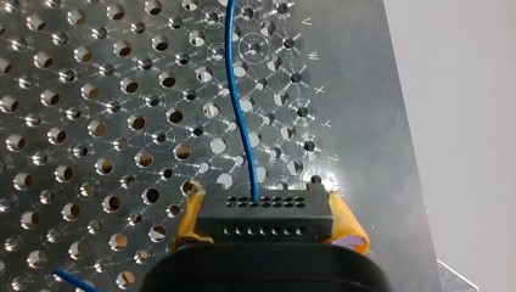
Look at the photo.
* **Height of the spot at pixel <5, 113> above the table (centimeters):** 0.0
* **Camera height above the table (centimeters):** 20.1
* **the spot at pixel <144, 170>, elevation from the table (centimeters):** 0.0
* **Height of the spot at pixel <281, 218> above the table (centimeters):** 9.6
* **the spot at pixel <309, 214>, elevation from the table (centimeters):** 9.6
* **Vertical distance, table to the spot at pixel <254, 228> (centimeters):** 9.5
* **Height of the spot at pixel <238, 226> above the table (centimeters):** 9.5
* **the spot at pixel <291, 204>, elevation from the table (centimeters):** 9.0
